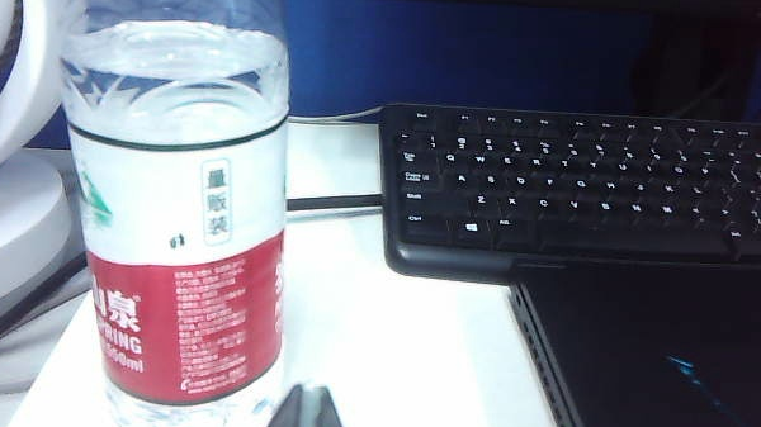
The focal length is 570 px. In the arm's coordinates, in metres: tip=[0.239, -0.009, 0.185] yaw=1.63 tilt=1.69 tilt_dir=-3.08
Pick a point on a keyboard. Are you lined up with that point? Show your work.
Keyboard: pixel (571, 185)
Where the gripper would land, going straight down: below the picture
Error right in the picture ≈ 0.137 m
Error up in the picture ≈ 0.256 m
Picture right, in the arm's axes = (cos(yaw), sin(yaw)) = (cos(1.63), sin(1.63)) = (-0.059, 0.998)
Picture up, in the arm's axes = (-sin(yaw), cos(yaw)) = (-0.998, -0.059)
Move = error right × picture right + error up × picture up = 0.137 × (-0.059, 0.998) + 0.256 × (-0.998, -0.059) = (-0.264, 0.122) m
Target = tip + move = (0.239, -0.009) + (-0.264, 0.122) = (-0.025, 0.113) m
Length of the move = √((-0.264)² + 0.122²) = 0.291 m
Lined up (within 0.02 m)? 0.291 ≥ 0.02, so no
